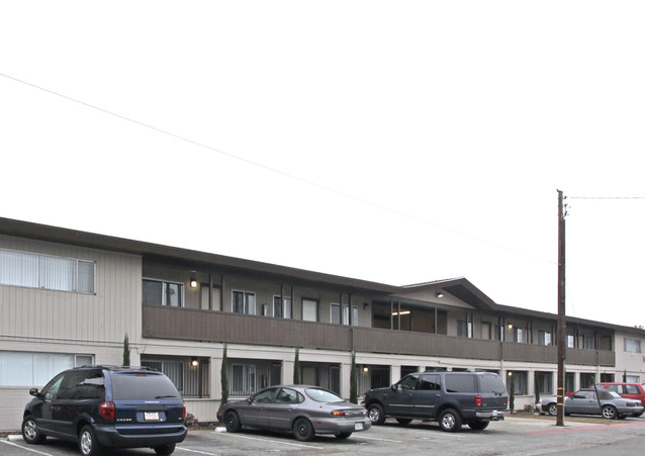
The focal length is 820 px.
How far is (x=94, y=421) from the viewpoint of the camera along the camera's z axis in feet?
49.2

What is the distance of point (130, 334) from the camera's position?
76.4 ft

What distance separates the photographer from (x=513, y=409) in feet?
139

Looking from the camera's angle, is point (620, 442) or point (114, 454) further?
point (620, 442)

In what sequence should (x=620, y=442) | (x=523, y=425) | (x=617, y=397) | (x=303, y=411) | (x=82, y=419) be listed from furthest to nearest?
(x=617, y=397)
(x=523, y=425)
(x=620, y=442)
(x=303, y=411)
(x=82, y=419)

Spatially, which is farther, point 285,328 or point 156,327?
point 285,328

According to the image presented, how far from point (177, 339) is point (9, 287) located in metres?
6.09

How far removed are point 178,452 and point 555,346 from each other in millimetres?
37696

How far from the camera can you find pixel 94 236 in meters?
21.6

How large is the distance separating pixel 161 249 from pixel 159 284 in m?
2.91

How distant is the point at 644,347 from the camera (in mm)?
65853

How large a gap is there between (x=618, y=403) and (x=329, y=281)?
50.3 feet

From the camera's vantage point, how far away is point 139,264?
23.9m

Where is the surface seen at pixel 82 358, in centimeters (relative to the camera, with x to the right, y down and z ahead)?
(-652, 355, 2190)

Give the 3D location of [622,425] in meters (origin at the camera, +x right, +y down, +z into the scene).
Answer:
(11.94, 7.91, 34.06)

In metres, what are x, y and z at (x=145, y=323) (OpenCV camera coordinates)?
(-5.22, 2.80, 23.89)

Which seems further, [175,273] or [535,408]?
[535,408]

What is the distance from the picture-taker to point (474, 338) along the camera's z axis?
140ft

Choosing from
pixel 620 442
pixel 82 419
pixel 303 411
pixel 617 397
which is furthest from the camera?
pixel 617 397

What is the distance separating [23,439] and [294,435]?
274 inches

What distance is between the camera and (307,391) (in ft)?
70.7

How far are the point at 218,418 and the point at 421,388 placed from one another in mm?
7190

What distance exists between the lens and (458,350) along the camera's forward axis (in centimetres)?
4011
